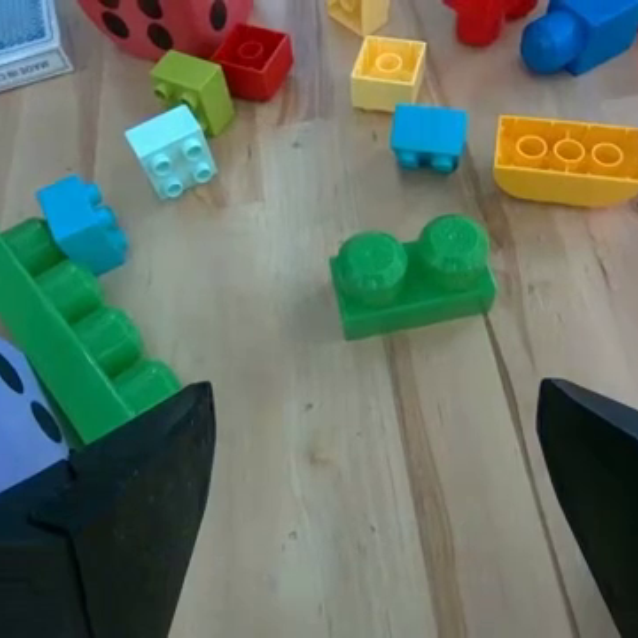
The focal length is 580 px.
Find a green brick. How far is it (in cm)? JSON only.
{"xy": [415, 284], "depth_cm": 22.6}
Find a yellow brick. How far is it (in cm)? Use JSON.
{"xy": [569, 162], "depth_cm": 25.0}
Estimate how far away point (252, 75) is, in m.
0.291
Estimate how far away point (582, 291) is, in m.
0.245
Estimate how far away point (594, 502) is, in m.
0.088
